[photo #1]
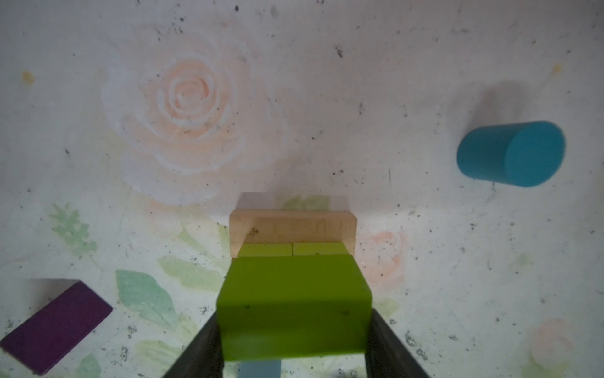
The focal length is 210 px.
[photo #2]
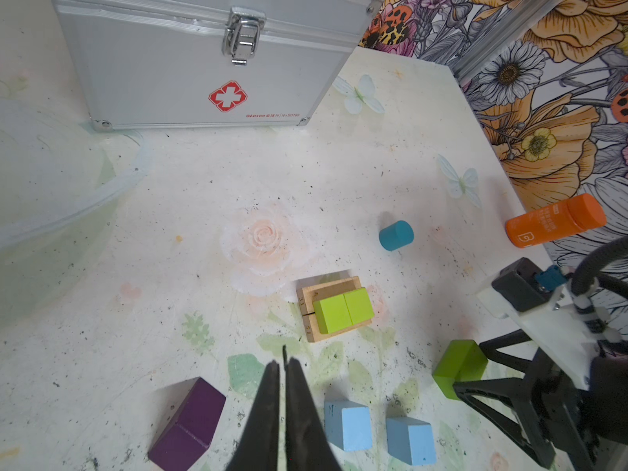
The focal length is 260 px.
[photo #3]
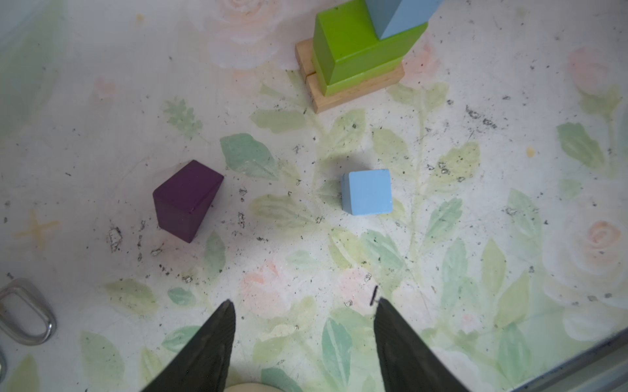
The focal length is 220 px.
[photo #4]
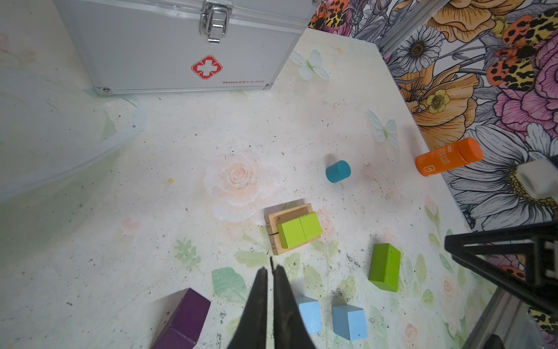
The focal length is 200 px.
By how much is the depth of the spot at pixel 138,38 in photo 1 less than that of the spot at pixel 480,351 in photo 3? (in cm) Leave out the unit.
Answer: 7.6
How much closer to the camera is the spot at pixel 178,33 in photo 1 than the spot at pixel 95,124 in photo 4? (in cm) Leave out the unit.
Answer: 11.4
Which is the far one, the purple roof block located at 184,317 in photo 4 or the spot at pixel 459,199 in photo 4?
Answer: spot at pixel 459,199 in photo 4
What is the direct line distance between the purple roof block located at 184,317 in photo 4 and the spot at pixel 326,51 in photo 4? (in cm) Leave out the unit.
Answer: 55.3
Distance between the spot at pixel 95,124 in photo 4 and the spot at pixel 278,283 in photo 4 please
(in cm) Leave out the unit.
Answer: 27.0
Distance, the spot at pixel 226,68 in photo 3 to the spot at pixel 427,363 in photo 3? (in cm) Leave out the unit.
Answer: 21.0
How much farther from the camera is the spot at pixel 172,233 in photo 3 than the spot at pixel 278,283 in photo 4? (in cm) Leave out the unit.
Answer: 9.6
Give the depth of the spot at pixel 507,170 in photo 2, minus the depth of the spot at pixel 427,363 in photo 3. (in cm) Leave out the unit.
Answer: 62.2
